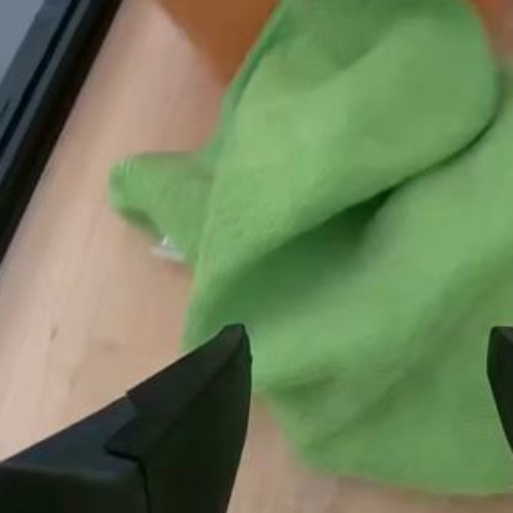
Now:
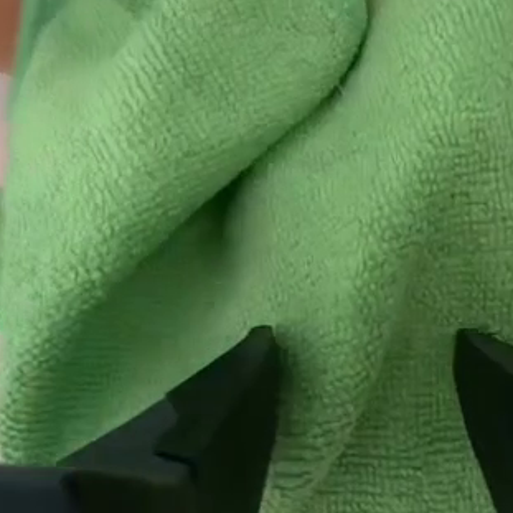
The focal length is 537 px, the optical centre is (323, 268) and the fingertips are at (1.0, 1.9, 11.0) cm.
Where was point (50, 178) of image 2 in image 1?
[260, 161]
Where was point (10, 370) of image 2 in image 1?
[202, 285]
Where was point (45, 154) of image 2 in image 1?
[258, 144]
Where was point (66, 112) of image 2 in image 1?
[277, 120]
